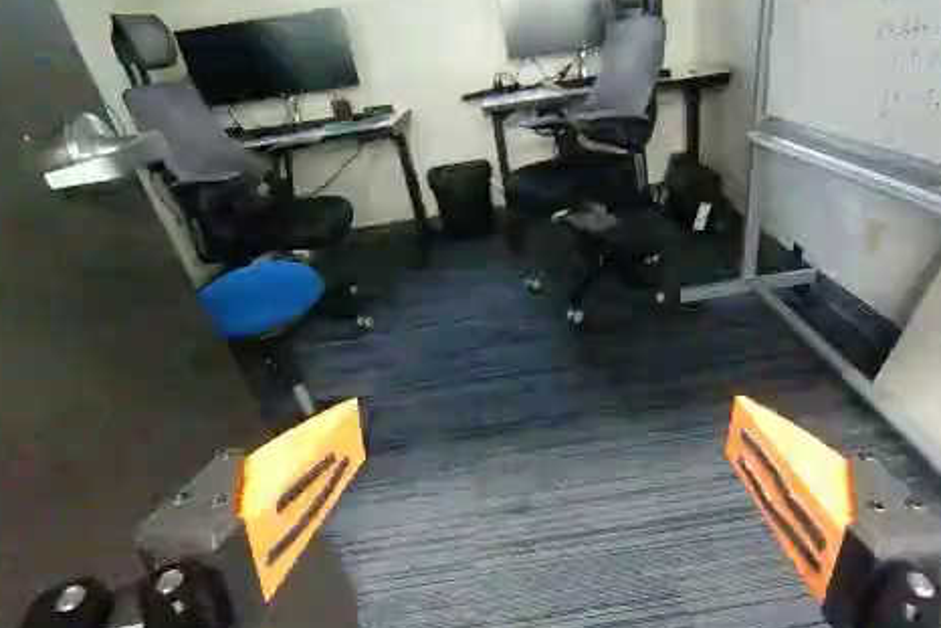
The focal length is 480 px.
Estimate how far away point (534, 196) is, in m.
1.757
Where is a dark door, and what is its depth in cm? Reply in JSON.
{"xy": [15, 324], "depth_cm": 39.0}
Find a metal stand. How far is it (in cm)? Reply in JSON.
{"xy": [760, 103], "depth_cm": 153.2}
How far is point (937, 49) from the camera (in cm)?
88.8
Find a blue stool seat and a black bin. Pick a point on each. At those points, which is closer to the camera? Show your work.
Blue stool seat: pixel (261, 299), depth ≈ 116.4 cm
Black bin: pixel (465, 194), depth ≈ 276.6 cm
Depths: 116.4 < 276.6
Closer to the camera: blue stool seat
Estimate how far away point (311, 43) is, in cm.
240.4
